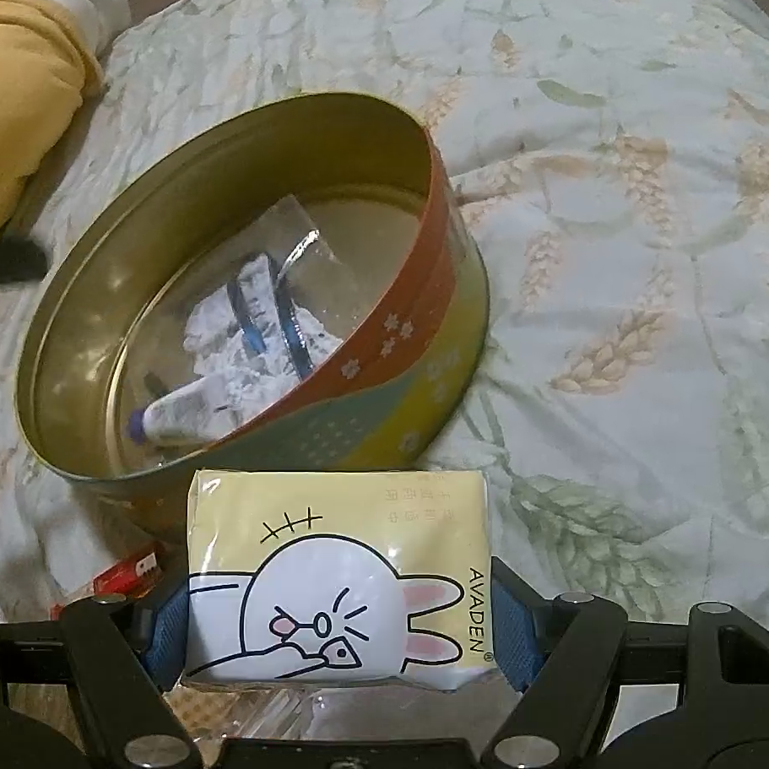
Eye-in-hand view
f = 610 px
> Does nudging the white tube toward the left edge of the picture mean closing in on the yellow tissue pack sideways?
no
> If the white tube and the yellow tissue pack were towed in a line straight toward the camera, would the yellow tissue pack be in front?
yes
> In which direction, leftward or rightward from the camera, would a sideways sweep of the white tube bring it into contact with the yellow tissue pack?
rightward
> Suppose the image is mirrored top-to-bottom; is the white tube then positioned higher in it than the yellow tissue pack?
no
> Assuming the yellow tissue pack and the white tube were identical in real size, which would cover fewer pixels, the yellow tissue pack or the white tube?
the white tube
